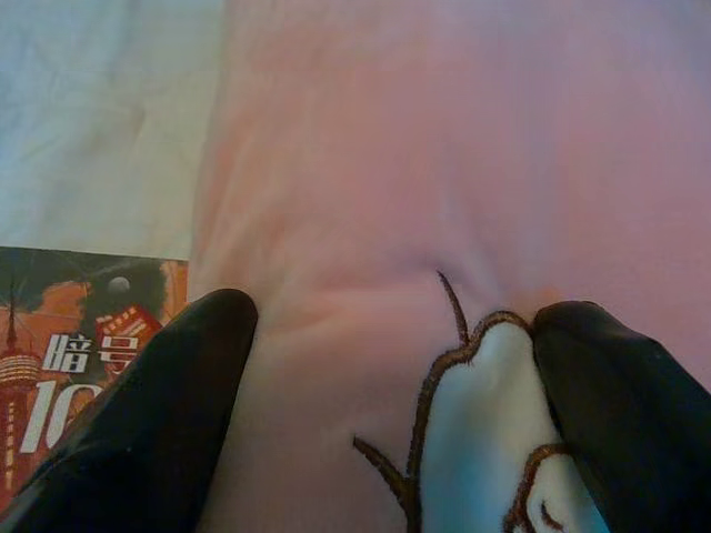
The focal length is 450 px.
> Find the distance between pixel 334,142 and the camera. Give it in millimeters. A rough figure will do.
109
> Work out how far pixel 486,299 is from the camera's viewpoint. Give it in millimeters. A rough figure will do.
94
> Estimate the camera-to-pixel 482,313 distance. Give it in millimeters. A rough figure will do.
92
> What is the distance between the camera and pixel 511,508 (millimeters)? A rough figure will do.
77
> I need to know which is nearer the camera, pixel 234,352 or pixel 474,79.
pixel 234,352
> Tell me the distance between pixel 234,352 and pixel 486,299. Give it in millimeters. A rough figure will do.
51
